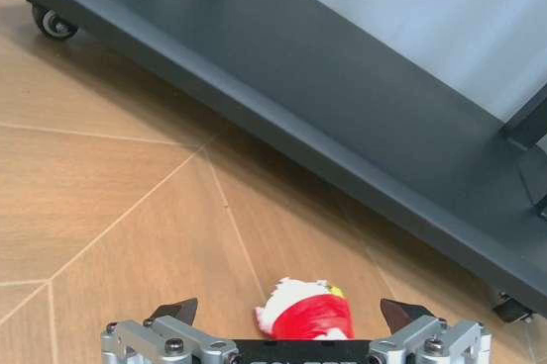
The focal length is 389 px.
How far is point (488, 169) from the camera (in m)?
0.442
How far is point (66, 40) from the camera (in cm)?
38.9
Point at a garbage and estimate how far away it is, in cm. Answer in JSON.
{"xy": [303, 311], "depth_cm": 24.1}
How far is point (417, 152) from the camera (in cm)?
38.3
